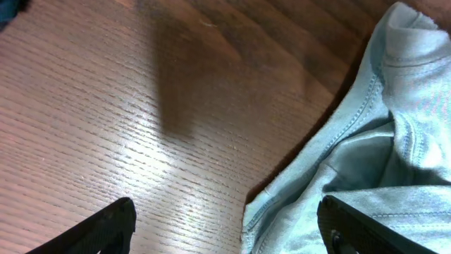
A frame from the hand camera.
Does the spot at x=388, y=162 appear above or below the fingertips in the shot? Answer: Above
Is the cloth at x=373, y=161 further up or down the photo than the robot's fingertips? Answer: Up
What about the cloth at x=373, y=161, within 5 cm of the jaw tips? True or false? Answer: False
